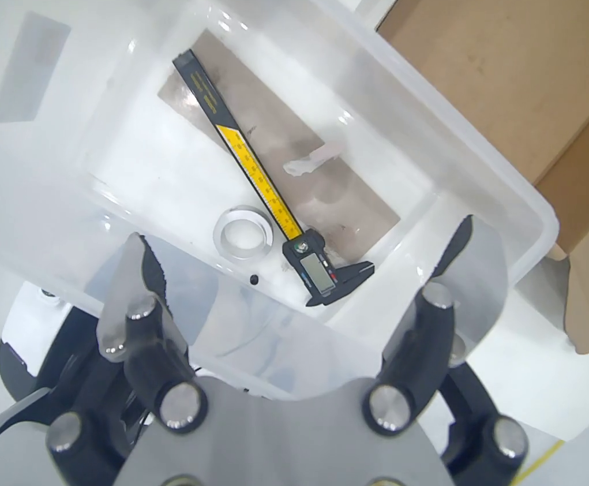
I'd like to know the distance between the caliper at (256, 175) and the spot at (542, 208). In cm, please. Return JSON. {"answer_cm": 18.2}
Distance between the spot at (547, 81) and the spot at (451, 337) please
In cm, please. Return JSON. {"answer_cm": 26.9}
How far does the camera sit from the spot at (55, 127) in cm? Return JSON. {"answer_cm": 17.7}
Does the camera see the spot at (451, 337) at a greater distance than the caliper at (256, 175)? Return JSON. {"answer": false}
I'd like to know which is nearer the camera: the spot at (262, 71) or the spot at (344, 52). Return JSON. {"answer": "spot at (344, 52)"}
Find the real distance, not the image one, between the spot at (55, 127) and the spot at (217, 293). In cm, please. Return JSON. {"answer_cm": 16.8}
